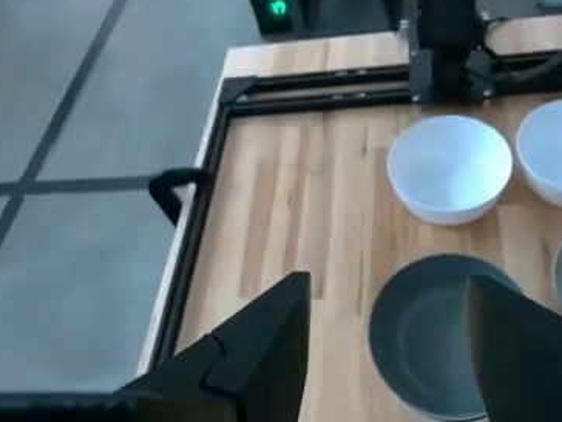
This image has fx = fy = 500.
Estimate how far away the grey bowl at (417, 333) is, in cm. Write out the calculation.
Physical size ≈ 16.4 cm
Opposite edges: (416, 411), (455, 255)
Size in the image = √((455 − 416)² + (411 − 255)²) = 161 px
Distance = focal length × physical size / size in the image = 500 × 16.4 / 161 = 50.9 cm
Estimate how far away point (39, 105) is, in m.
2.445
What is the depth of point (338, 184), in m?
0.730
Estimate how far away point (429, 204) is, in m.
0.679
